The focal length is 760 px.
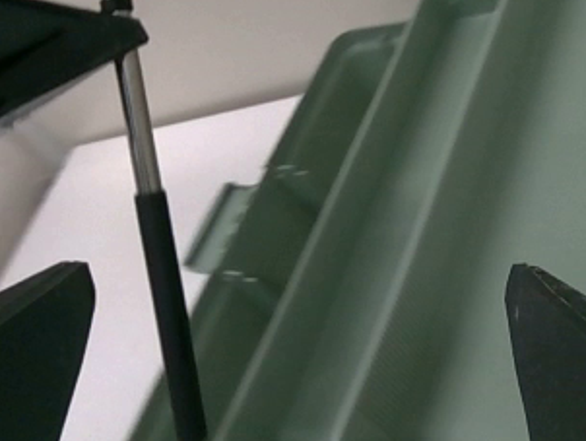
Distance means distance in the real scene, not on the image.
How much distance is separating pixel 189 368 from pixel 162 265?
0.054m

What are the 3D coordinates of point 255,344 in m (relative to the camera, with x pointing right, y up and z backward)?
(-0.030, -0.101, -0.630)

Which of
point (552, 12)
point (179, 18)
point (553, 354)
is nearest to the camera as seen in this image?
point (553, 354)

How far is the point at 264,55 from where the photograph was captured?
865 mm

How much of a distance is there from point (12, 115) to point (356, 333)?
234mm

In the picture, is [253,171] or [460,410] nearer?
[460,410]

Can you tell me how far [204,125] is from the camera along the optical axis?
3.153ft

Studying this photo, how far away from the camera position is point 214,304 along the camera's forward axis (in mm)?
599

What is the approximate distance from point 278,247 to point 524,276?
0.514 metres

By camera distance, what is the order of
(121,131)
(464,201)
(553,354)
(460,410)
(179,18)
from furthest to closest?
(121,131) > (179,18) > (464,201) > (460,410) > (553,354)

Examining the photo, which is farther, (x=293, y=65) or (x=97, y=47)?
(x=293, y=65)

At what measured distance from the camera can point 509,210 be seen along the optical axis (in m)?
0.372

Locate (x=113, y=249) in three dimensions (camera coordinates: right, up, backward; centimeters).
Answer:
(-21.0, -3.3, -90.5)

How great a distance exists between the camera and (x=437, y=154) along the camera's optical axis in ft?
1.671

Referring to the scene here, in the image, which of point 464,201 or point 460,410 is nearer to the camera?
point 460,410

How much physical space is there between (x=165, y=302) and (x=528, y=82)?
224 mm

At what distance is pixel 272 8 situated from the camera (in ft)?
2.619

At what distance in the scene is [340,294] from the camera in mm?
488

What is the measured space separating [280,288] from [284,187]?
85mm

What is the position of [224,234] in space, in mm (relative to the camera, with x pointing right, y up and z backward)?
(-57, -11, -644)

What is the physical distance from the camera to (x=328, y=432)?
0.438 meters

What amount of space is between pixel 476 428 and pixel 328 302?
178 mm

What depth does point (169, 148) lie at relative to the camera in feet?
3.193
